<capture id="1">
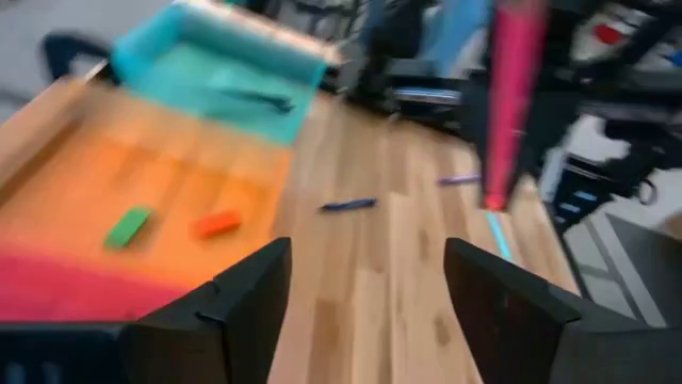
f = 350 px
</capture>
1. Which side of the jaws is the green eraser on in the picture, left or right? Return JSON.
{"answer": "left"}
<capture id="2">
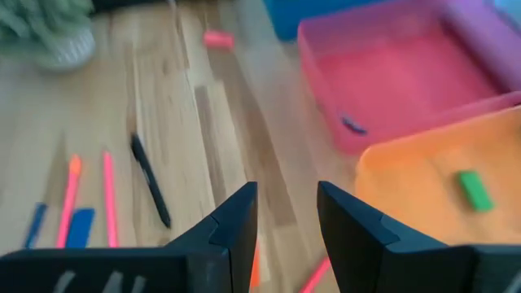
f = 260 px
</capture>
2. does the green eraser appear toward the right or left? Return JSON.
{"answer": "right"}
